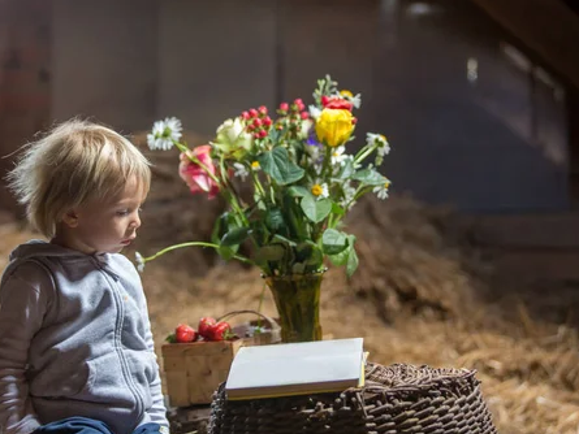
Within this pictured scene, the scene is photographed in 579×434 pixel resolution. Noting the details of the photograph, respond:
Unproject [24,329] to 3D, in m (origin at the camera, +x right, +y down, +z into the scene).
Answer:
(-0.44, 0.19, 1.64)

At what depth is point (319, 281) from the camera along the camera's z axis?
2.03 meters

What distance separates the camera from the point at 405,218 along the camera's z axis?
386cm

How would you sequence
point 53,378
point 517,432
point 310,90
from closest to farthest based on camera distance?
point 53,378
point 517,432
point 310,90

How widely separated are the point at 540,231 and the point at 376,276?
95 centimetres

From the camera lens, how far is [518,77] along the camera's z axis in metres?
4.32

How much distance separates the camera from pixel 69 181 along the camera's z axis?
5.58 ft

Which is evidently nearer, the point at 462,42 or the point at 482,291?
the point at 482,291

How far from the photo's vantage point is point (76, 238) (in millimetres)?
1754

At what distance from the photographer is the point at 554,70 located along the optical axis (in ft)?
14.1

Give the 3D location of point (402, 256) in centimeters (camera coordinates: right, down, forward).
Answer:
(40, 14, 357)

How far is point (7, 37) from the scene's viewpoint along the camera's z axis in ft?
14.1

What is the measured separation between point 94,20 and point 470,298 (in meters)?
1.97

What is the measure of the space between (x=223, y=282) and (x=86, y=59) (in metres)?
1.34

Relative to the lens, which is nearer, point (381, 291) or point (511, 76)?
point (381, 291)

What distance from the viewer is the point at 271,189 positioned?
2029mm

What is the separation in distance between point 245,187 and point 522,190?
1875 mm

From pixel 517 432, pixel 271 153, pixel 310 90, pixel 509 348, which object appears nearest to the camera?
pixel 271 153

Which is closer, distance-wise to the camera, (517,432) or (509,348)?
(517,432)

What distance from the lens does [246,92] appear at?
409cm

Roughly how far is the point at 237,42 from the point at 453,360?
174cm

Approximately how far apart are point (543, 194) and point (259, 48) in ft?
4.52

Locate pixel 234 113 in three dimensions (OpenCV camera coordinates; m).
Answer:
(-0.23, -0.43, 4.09)
